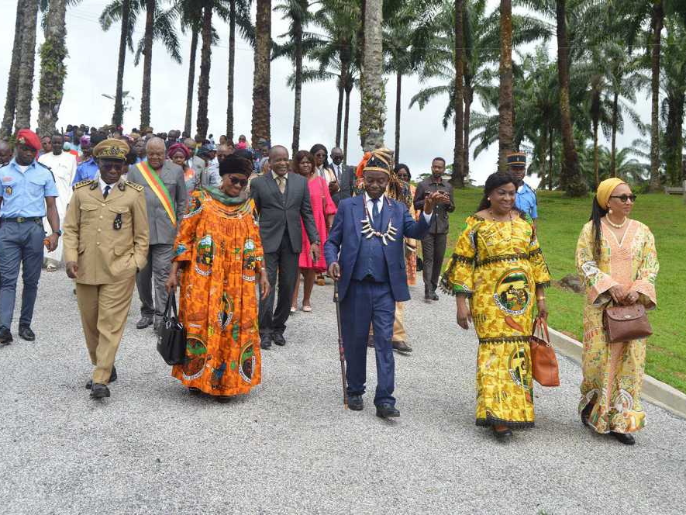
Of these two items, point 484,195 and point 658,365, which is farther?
point 658,365

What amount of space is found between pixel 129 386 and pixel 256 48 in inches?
484

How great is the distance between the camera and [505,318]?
510 centimetres

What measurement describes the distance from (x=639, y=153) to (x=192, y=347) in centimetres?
7532

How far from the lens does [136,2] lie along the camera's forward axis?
3606cm

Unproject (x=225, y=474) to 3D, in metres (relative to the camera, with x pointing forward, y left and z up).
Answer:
(4.08, 0.77, -1.42)

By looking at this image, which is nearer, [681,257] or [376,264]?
[376,264]

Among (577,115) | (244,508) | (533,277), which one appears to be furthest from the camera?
(577,115)

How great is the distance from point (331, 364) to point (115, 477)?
324 centimetres

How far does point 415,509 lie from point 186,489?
1410 mm

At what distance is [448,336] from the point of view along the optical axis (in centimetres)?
844

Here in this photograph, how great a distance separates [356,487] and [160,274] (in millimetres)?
4549

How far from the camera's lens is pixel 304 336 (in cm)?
799

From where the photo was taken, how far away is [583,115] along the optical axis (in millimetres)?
46181

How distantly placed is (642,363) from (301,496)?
10.2 feet

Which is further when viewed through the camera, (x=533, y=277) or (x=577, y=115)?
(x=577, y=115)

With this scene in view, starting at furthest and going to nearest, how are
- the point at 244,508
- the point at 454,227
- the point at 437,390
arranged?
1. the point at 454,227
2. the point at 437,390
3. the point at 244,508

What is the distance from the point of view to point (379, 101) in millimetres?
11690

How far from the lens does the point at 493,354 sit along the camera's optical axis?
507 cm

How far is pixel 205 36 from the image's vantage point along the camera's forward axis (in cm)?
2822

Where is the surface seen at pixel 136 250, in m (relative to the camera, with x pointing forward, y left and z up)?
(5.56, 1.85, 0.07)

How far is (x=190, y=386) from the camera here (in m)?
5.45

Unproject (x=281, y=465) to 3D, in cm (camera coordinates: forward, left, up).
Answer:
(426, 42, -143)
